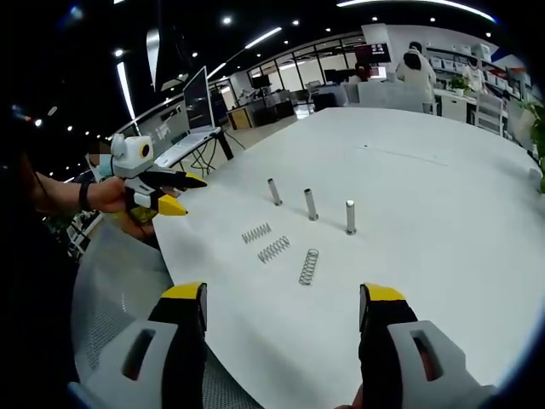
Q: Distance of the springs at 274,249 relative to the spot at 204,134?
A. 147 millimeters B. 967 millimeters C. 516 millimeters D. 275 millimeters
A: C
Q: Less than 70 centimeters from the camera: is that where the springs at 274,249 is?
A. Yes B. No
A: A
